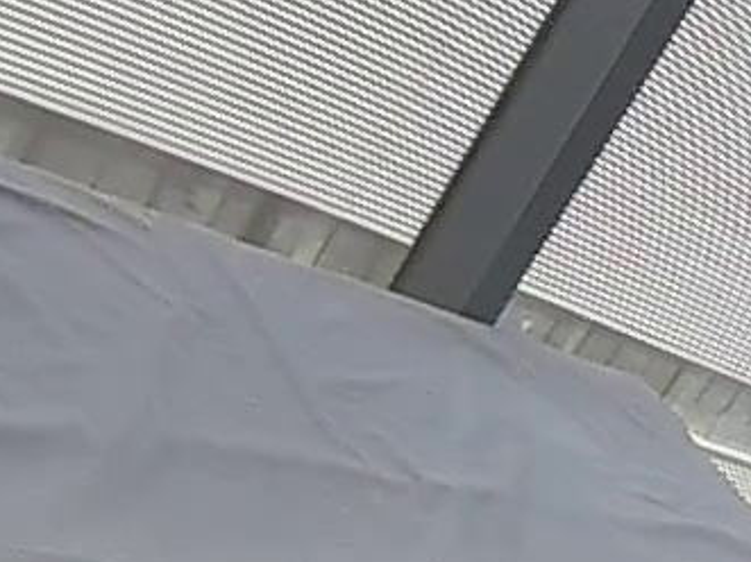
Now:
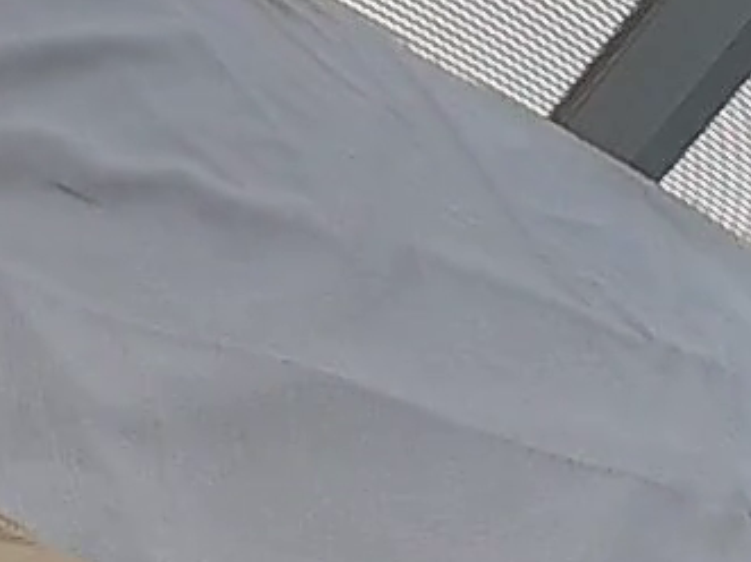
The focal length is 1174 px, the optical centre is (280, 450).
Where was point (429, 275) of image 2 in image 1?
[189, 458]
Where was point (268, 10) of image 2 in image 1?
[88, 236]
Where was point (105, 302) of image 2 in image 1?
out of view
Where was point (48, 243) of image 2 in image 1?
out of view
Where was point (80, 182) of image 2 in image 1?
out of view
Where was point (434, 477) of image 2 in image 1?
out of view
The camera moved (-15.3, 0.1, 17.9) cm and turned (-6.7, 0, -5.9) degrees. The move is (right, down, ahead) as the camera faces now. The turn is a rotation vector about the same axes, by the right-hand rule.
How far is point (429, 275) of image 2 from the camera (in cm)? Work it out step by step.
Same point in image 1: (189, 458)
Lens distortion: small
Without the rotation = (189, 458) rotated by (6.7, 0, 5.9) degrees = (195, 311)
Shift in x = 195 - 429 = -234 px
Pixels from centre = 195 - 280 = -85 px
Depth = (focal length · move right - pixels from centre · move ahead) / shift = (1174 · (-15.3) - (-85) · 17.9) / (-234) = (-17962.2 - (-1521.5)) / (-234) = -16440.7 / (-234) = 70.3 cm
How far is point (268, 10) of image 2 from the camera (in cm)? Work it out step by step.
Same point in image 1: (88, 236)
Lens distortion: too large to triangulate
Estimated depth ≈ 94.9 cm
